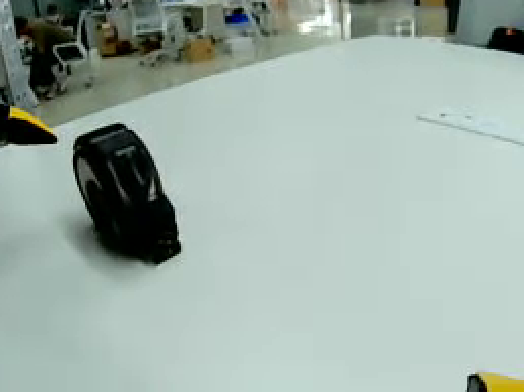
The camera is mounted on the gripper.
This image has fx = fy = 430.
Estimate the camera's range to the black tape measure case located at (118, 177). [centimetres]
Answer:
Somewhere near 29.2 centimetres.
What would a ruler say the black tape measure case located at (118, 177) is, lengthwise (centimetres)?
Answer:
I'd say 10.2 centimetres.
